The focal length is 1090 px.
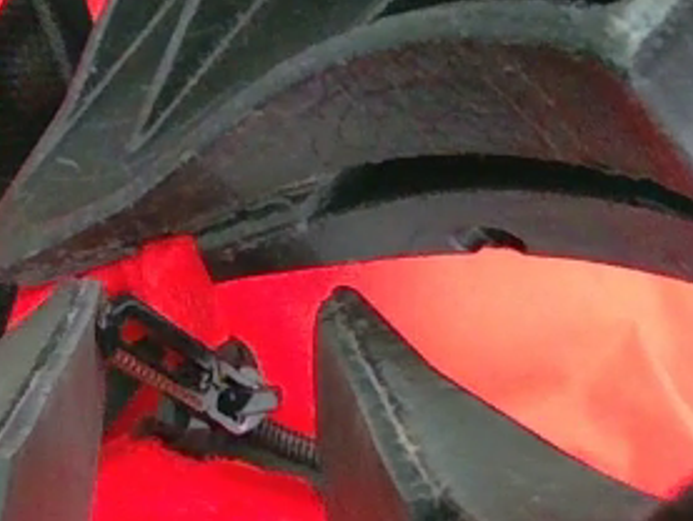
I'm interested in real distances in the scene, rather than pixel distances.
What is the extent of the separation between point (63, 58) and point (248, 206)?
0.335 ft

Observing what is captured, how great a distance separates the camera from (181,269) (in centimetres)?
15.3

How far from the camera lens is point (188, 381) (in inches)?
5.81

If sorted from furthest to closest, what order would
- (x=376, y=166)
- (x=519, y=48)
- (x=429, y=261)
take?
1. (x=429, y=261)
2. (x=376, y=166)
3. (x=519, y=48)

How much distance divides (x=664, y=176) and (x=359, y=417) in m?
0.04

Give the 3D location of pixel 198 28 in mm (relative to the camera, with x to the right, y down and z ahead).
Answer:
(-21, -32, 147)

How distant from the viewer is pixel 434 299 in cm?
25.7

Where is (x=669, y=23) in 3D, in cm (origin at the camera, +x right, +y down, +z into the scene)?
(2.5, -1.9, 8.7)

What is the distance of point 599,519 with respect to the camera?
0.07 m

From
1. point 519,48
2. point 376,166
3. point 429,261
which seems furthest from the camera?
point 429,261

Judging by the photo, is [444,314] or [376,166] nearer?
[376,166]

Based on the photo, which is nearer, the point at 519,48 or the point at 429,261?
the point at 519,48

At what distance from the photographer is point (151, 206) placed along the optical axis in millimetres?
144

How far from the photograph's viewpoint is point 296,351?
207mm

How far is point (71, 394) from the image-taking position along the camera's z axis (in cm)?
11.7

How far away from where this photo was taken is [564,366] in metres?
0.28

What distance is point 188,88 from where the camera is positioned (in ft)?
0.49

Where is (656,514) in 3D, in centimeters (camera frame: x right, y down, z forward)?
(1.2, 1.0, 4.3)

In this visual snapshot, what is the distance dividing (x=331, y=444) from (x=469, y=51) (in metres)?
0.05

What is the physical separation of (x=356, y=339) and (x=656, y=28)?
0.160ft

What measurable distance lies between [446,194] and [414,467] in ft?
0.17

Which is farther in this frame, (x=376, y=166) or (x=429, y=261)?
(x=429, y=261)

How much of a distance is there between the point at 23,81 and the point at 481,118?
14.2 centimetres
